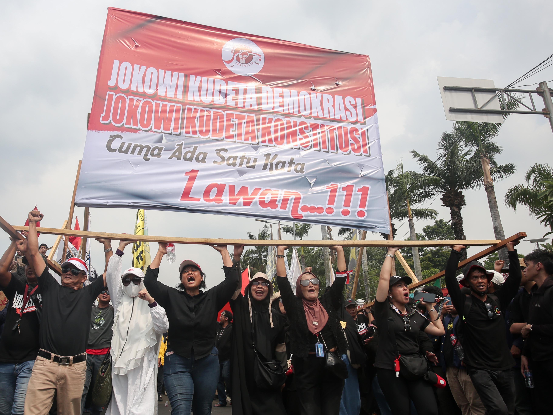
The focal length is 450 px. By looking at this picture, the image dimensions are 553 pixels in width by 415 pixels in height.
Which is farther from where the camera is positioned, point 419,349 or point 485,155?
point 485,155

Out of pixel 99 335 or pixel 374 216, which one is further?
pixel 99 335

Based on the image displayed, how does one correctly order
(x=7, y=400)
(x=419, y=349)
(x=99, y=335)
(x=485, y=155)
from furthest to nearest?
(x=485, y=155) > (x=99, y=335) > (x=419, y=349) > (x=7, y=400)

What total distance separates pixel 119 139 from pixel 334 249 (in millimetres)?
2431

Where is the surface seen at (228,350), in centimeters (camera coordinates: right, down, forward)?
(-53, 158, 490)

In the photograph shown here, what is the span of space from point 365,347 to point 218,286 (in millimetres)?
2529

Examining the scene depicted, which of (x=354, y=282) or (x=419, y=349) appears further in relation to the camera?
(x=354, y=282)

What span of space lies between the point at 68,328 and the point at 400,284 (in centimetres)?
350

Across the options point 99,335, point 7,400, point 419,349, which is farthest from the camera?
point 99,335

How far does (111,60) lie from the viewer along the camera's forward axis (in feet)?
14.8

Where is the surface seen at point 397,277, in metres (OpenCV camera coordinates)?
(1.38, 0.81, 5.37)

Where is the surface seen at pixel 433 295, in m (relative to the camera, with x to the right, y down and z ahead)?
(2.42, 1.38, 7.27)

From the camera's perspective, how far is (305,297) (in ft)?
15.8

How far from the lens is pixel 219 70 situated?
16.4 feet

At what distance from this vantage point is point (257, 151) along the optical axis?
4710 millimetres

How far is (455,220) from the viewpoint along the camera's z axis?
1257 inches

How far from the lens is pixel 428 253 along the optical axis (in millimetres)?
56123

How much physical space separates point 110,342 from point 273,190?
3667mm

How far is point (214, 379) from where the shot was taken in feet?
13.8

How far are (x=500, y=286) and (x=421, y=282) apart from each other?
0.93m

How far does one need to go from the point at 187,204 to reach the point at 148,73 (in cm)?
151

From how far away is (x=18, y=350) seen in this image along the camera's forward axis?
13.0 ft

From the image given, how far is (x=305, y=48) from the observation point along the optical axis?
5.55 metres
